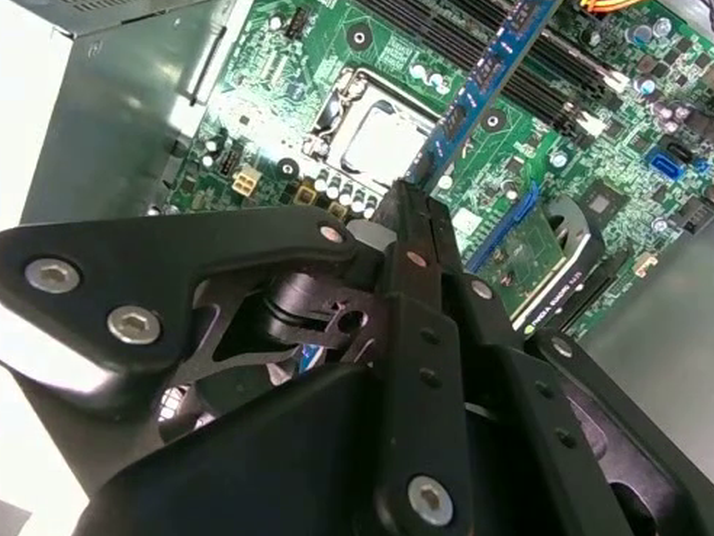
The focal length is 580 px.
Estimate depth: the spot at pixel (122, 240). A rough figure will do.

Around 8 centimeters.

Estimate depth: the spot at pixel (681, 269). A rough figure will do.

Around 29 centimeters.

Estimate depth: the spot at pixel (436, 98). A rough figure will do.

Around 27 centimeters.

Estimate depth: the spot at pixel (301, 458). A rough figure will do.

Around 7 centimeters.

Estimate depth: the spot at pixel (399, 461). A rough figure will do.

Around 7 centimeters.

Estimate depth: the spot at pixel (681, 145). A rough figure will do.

Around 27 centimeters.

